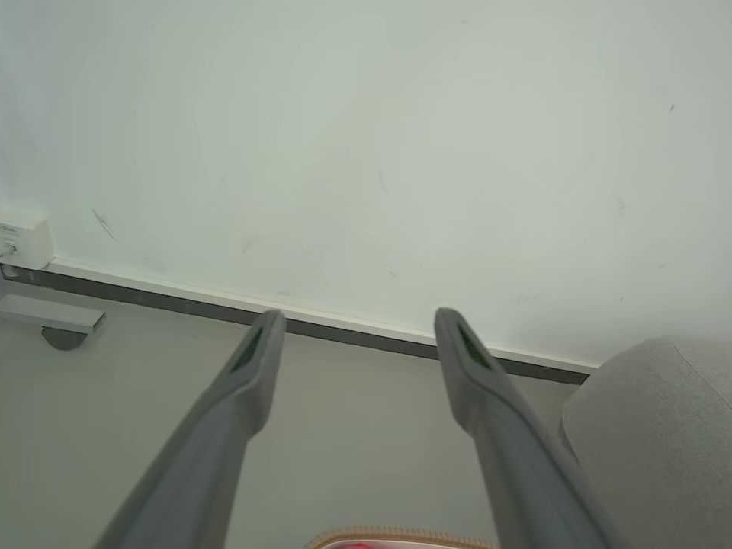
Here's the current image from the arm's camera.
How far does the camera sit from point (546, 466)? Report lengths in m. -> 0.064 metres
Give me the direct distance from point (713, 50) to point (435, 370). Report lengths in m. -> 0.711 metres
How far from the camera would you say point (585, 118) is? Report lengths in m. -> 0.596 metres
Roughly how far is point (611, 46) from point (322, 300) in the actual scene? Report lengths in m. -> 0.627 metres
